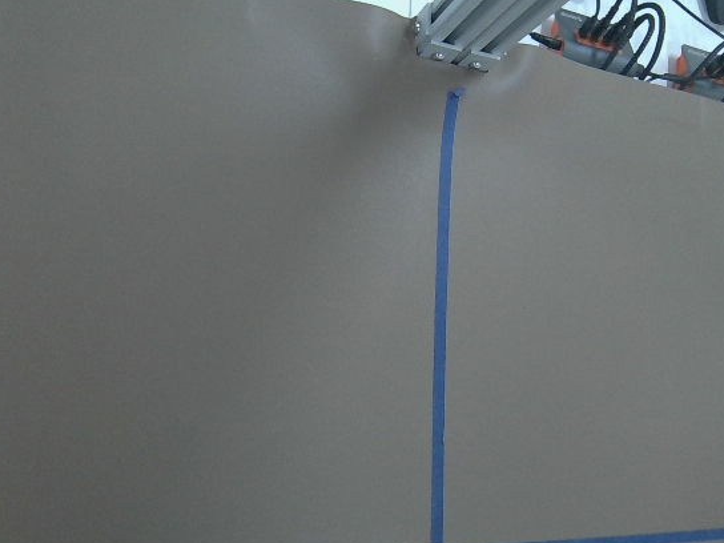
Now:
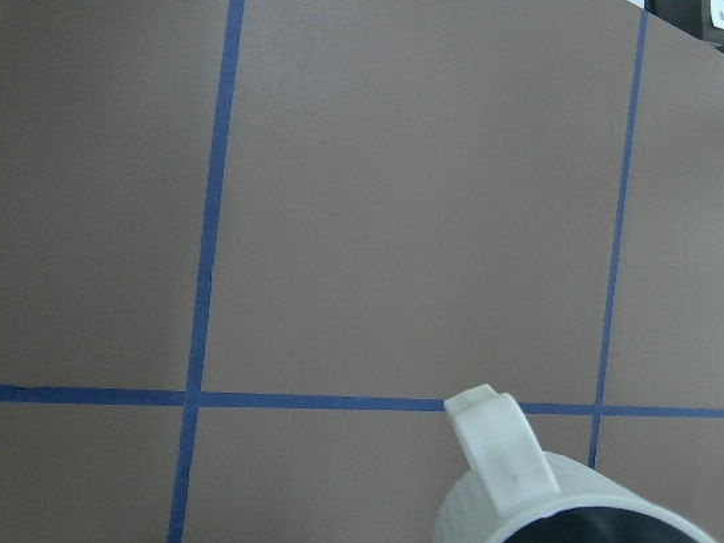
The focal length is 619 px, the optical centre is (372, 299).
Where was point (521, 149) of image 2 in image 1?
[699, 279]
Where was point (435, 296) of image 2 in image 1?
[636, 432]
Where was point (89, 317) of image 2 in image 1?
[351, 491]
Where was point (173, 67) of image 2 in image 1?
[399, 265]
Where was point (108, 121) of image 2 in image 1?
[354, 320]
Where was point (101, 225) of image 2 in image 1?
[355, 410]
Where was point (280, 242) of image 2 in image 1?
[496, 402]
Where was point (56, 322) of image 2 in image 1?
[326, 499]
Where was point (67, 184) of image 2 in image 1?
[327, 379]
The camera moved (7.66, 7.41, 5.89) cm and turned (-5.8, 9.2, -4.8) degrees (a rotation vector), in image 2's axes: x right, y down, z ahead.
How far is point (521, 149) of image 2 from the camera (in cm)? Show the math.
In image 1: (699, 279)
Lens distortion: small
With the camera's turn undone = (699, 279) rotated by (5.8, -9.2, 4.8) degrees = (585, 241)
Shift in y = 241 - 149 = 92 px
Pixels from centre = 241 - 299 = -58 px
Depth = (focal length × move down - pixels from centre × move ahead) / shift = (619 × 7.41 - (-58) × 5.89) / 92 = (4586.79 - (-341.62)) / 92 = 4928.41 / 92 = 53.6 cm
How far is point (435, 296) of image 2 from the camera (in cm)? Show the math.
In image 1: (636, 432)
Lens distortion: small
With the camera's turn undone = (636, 432) rotated by (5.8, -9.2, 4.8) degrees = (513, 379)
Shift in y = 379 - 296 = 83 px
Pixels from centre = 379 - 299 = 80 px
Depth = (focal length × move down - pixels from centre × move ahead) / shift = (619 × 7.41 - 80 × 5.89) / 83 = (4586.79 - 471.2) / 83 = 4115.59 / 83 = 49.6 cm
